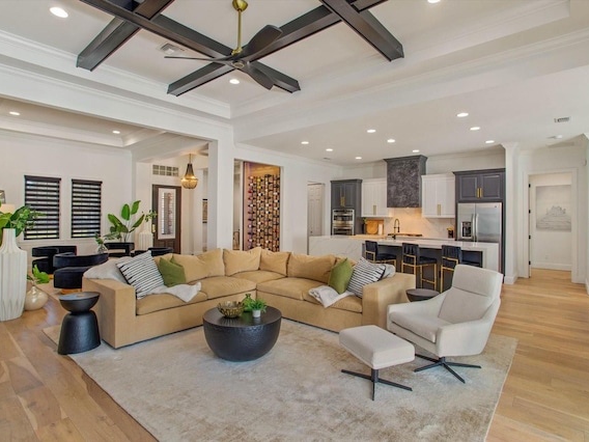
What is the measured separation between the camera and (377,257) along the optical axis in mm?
6579

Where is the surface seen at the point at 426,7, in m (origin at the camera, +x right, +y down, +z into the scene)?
(1.20, -1.93, 3.10)

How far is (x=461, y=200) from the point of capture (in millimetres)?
7679

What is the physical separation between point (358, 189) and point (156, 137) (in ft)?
17.4

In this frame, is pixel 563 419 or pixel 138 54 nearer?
pixel 563 419

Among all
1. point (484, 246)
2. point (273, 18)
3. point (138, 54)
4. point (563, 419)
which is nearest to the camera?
point (563, 419)

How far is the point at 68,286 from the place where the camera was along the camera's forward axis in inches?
224

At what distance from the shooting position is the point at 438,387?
2813 millimetres

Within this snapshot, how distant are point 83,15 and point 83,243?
6.33 m

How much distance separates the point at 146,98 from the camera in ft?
16.7

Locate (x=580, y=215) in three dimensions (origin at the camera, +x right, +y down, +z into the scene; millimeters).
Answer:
(5891, -118, 7028)

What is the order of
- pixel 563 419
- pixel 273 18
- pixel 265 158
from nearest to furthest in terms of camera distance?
pixel 563 419
pixel 273 18
pixel 265 158

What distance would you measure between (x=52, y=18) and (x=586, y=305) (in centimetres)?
801

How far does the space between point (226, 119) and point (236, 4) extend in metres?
3.21

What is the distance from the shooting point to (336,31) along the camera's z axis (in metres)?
3.56

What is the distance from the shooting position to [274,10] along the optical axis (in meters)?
3.22

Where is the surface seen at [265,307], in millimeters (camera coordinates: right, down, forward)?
(-290, 887, 3514)

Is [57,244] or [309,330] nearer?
[309,330]

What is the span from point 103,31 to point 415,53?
3.36 m

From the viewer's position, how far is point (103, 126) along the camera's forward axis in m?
7.30

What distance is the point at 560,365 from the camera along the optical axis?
129 inches

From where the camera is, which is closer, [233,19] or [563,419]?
[563,419]

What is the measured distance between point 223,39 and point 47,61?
7.08 ft
